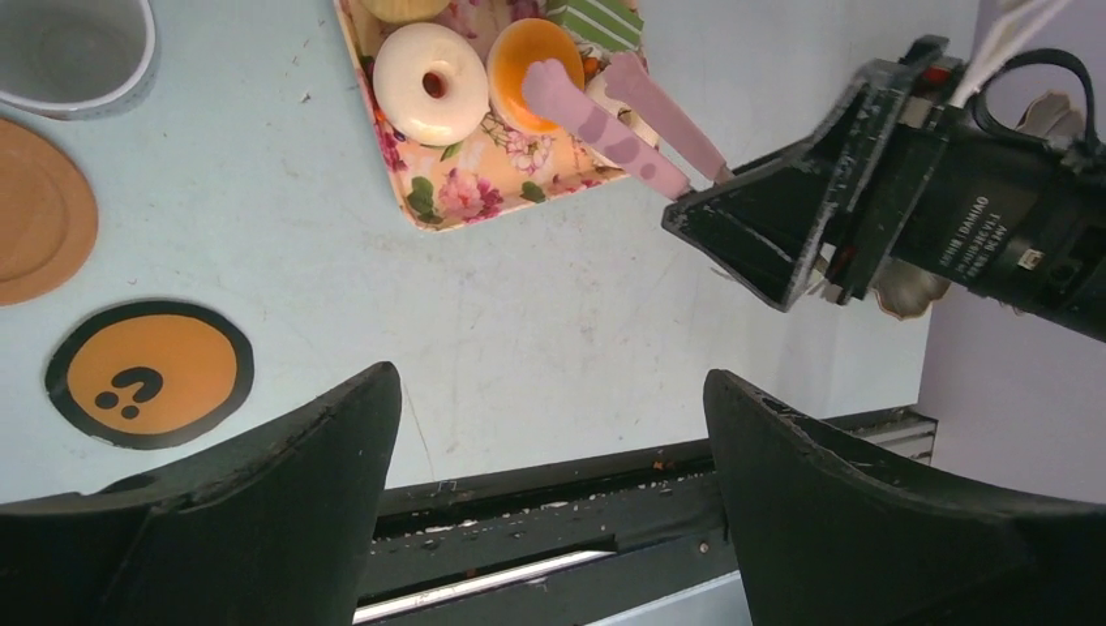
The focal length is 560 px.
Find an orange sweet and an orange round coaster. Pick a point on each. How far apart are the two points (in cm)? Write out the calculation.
Orange sweet: pixel (531, 42), depth ~ 35.0 cm
Orange round coaster: pixel (47, 201), depth ~ 26.7 cm
Difference across the image ~ 25.7 cm
Depth difference = 35.0 - 26.7 = 8.3 cm
Total distance = sqrt(difference across the image**2 + depth difference**2) = sqrt(25.7**2 + 8.3**2) = 27.0 cm
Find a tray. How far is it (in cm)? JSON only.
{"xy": [462, 183], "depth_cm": 37.5}
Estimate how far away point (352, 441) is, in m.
0.115
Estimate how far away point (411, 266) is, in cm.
36.9
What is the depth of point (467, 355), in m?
0.399
